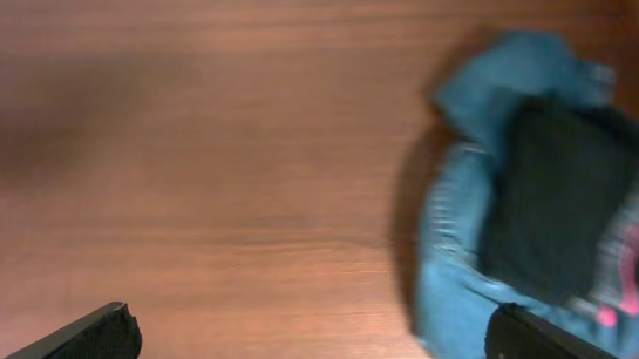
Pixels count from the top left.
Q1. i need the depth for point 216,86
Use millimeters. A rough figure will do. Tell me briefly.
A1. Roughly 500 millimetres from the viewpoint.

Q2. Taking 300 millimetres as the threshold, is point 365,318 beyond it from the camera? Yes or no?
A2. yes

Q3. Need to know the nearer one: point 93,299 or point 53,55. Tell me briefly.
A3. point 93,299

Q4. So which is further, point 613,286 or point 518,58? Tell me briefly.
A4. Probably point 518,58.

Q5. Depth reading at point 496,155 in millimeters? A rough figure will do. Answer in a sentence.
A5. The camera is 418 millimetres from point 496,155.

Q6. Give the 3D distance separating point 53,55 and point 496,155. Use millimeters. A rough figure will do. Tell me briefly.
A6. 571 millimetres or so.

